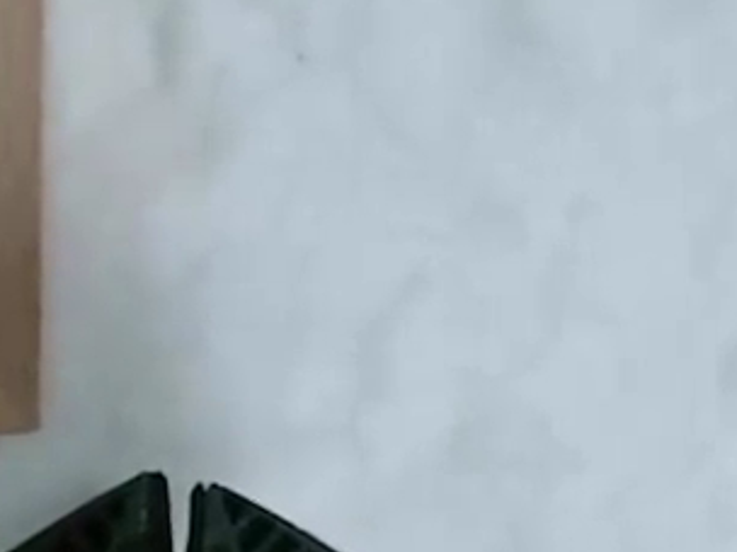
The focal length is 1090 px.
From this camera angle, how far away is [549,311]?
0.425 feet

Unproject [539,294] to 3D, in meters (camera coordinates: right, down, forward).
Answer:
(0.019, 0.002, 0.129)

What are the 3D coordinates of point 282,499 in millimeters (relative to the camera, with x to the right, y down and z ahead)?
(-10, 26, 126)

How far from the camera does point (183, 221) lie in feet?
0.39

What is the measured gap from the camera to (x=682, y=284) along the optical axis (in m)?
0.13

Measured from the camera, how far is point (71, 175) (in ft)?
0.39

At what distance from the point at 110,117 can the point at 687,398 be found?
74 millimetres

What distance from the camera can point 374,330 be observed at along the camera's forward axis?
12.6cm

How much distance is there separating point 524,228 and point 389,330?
0.02m

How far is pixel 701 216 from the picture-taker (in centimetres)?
13.1

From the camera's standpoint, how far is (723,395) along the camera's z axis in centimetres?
13.5

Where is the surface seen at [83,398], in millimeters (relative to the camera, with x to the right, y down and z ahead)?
(-32, 14, 121)

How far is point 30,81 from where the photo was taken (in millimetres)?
112

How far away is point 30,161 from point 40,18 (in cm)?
1.5

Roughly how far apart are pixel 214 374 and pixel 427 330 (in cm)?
2.5

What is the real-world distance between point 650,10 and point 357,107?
3.4cm

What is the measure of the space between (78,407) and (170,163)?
0.03m

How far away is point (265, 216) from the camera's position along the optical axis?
12.2cm
